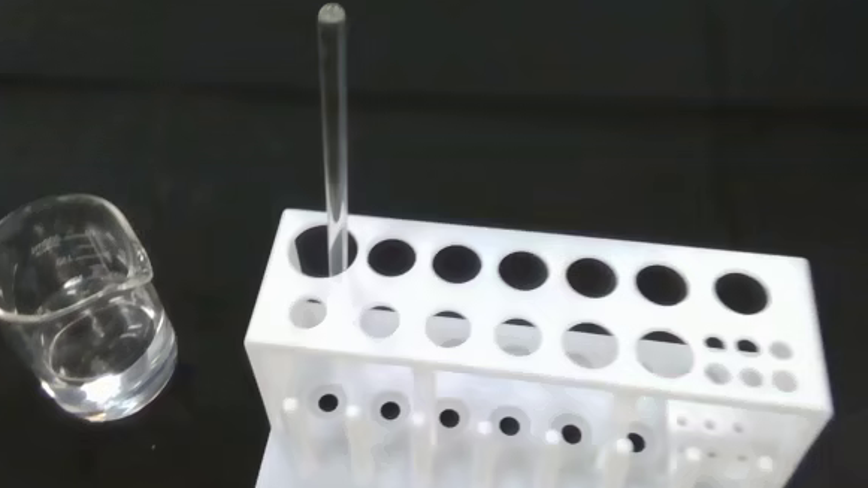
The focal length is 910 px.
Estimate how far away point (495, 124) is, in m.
0.566
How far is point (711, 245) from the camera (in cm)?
50.0
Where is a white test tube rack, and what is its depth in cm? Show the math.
Location: (540, 367)
Opposite edges: (246, 352), (831, 411)
Span in pixels = √((831 - 246)² + (411 - 352)²) = 588 px
Actual span ≈ 22.6 cm
Distance from the camera = focal length × actual span / span in pixels = 910 × 22.6 / 588 = 35.0 cm
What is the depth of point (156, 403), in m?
0.452
